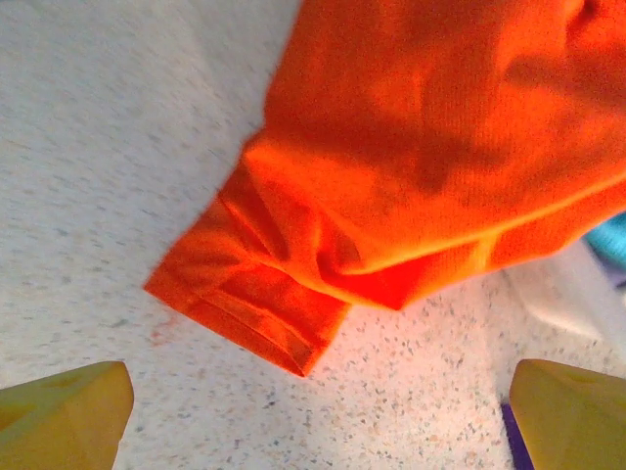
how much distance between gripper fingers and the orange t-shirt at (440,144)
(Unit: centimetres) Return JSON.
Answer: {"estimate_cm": 10.0}
